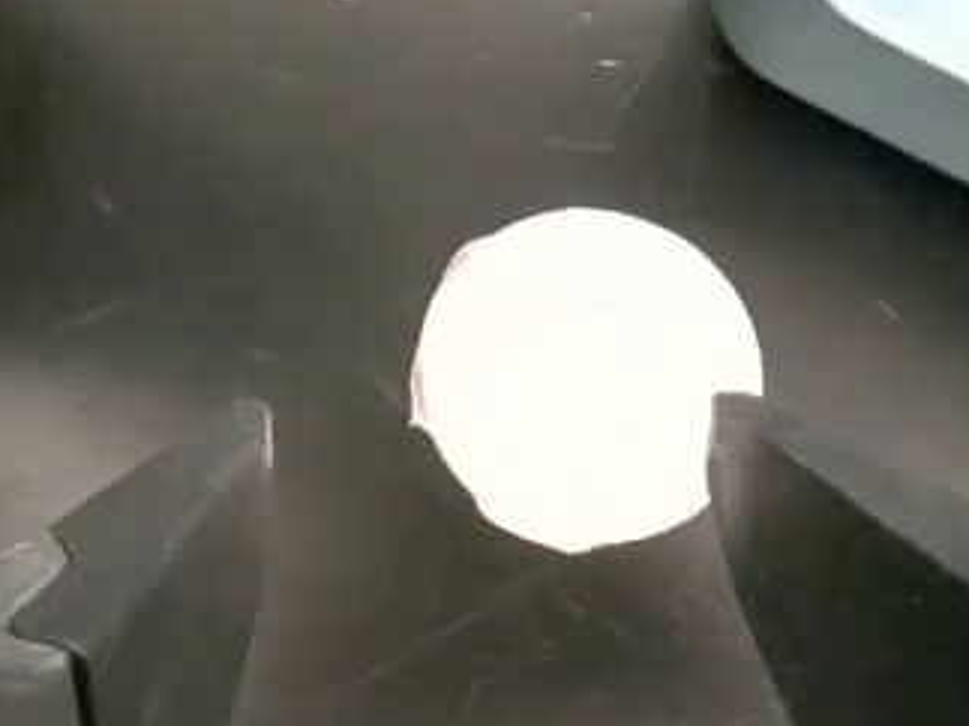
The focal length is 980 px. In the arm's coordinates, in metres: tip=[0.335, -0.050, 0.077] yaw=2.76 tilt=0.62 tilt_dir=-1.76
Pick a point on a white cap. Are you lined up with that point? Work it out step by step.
White cap: at (583, 376)
Going straight down, the gripper lands at: (517, 464)
Gap right in the image: about 0.008 m
Gap up in the image: about 0.012 m
Image right, in the arm's axes = (cos(yaw), sin(yaw)) = (cos(2.76), sin(2.76)) = (-0.928, 0.372)
Image up, in the arm's axes = (-sin(yaw), cos(yaw)) = (-0.372, -0.928)
Move = gap right * image right + gap up * image up = 0.008 * (-0.928, 0.372) + 0.012 * (-0.372, -0.928) = (-0.012, -0.008) m
Goal = tip + move = (0.335, -0.050) + (-0.012, -0.008) = (0.323, -0.058) m
Length of the move = sqrt((-0.012)^2 + (-0.008)^2) = 0.014 m
Lined up (within 0.02 m)? 0.014 < 0.02, so yes
